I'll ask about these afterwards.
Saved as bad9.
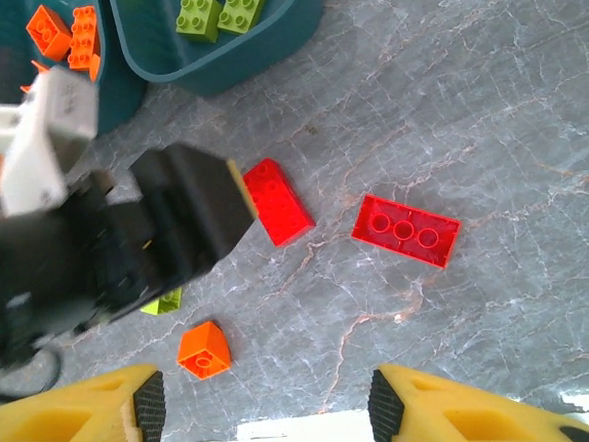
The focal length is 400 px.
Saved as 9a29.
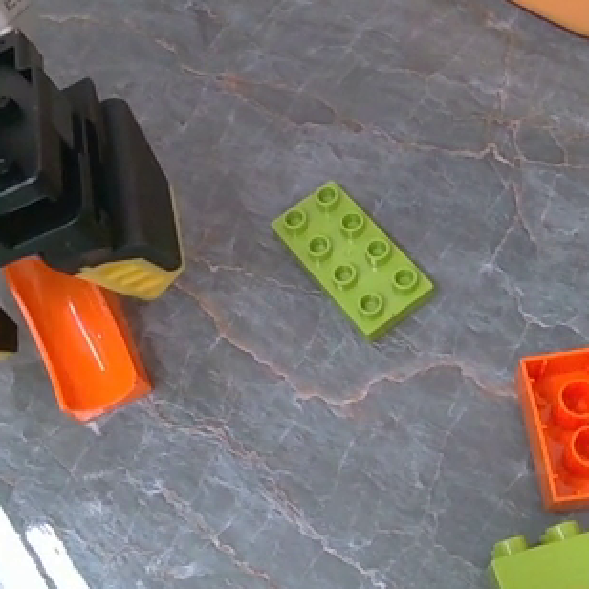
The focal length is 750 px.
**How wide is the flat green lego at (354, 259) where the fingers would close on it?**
~33 millimeters.

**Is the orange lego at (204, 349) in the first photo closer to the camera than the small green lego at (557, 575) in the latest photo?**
No.

